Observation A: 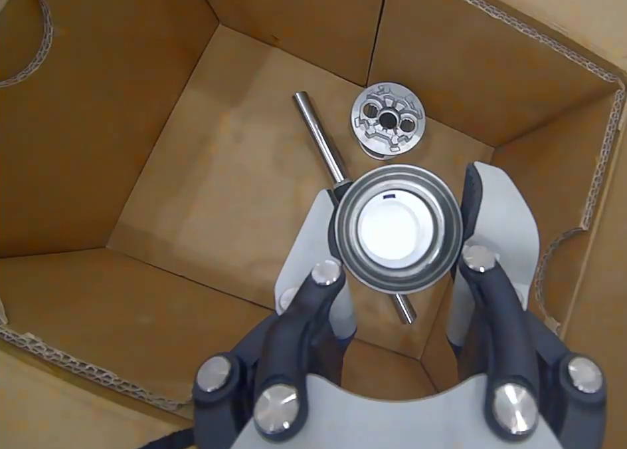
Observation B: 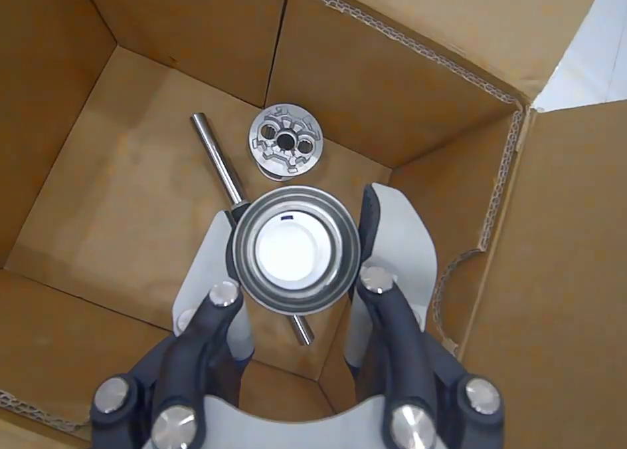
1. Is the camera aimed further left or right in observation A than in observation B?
Left.
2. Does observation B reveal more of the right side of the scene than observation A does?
Yes.
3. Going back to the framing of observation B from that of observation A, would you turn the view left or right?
Right.
